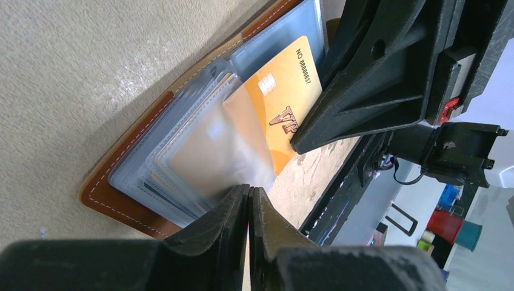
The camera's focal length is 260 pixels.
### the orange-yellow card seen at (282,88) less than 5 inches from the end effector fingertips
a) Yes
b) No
a) Yes

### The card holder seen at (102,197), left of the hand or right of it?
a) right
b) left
b) left

